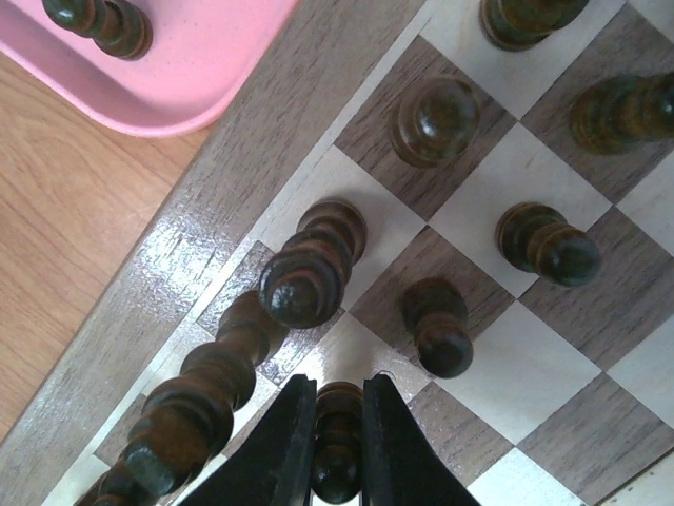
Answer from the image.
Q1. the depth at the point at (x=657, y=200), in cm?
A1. Somewhere near 9.3 centimetres.

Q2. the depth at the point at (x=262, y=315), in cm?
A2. Somewhere near 10.3 centimetres.

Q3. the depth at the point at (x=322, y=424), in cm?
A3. Somewhere near 9.0 centimetres.

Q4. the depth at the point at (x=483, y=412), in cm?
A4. Somewhere near 11.1 centimetres.

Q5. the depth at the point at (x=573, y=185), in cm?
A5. Somewhere near 9.5 centimetres.

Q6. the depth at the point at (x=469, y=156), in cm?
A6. Somewhere near 9.6 centimetres.

